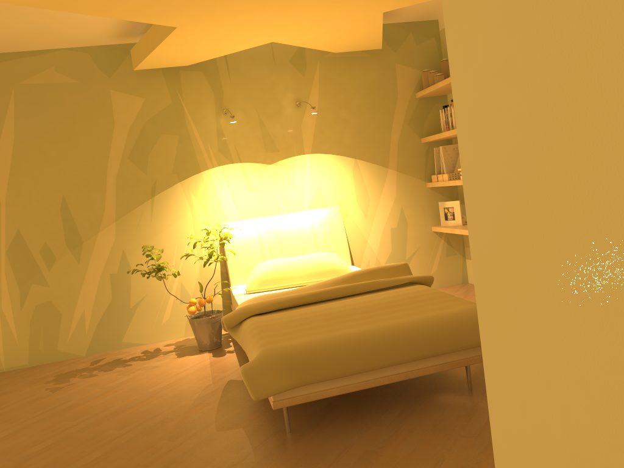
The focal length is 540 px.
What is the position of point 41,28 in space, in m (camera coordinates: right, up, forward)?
(-1.83, 1.40, 3.67)

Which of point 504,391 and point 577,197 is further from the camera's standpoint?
point 504,391

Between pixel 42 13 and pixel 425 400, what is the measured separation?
324cm

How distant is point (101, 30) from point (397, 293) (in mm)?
2802

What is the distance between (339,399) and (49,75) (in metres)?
3.28

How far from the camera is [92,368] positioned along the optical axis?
3.94 m

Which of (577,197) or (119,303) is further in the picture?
(119,303)

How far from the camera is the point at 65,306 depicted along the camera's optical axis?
14.0 ft

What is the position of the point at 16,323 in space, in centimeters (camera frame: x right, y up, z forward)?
(-229, -70, 419)

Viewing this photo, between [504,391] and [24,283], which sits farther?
[24,283]

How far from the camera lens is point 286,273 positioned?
393 centimetres

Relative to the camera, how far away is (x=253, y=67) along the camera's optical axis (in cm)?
448

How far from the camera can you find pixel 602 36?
51cm

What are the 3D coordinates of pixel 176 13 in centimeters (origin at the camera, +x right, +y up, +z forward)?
(-76, 124, 304)

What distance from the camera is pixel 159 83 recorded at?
4.32 metres

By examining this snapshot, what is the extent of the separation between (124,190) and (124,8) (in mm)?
1758

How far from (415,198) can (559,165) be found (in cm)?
432

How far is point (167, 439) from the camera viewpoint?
256 cm

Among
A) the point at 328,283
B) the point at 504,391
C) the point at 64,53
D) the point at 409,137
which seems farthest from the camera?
the point at 409,137

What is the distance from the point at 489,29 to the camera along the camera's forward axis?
689 mm

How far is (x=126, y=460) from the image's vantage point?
7.89 feet

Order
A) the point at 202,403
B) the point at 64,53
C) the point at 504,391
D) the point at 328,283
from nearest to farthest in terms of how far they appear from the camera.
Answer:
the point at 504,391
the point at 202,403
the point at 328,283
the point at 64,53

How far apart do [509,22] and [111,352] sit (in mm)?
4280
